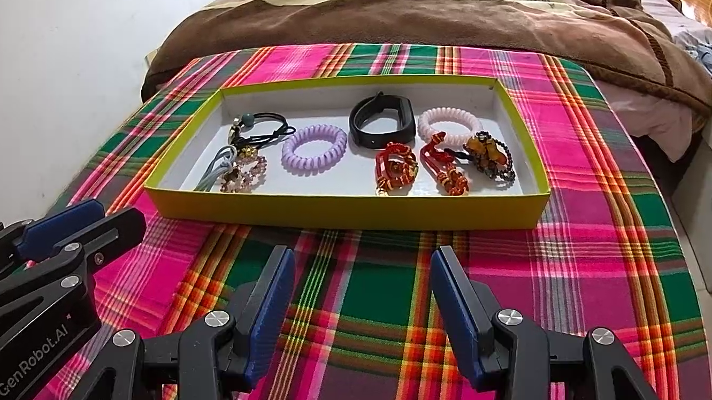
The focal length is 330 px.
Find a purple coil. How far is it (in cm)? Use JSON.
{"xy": [322, 132], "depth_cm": 27.8}
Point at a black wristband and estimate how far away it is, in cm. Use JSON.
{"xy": [367, 108], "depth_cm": 29.0}
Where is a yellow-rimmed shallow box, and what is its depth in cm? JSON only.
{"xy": [337, 197], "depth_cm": 18.5}
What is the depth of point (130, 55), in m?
1.258
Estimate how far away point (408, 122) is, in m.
0.256
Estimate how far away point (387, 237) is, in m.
0.202
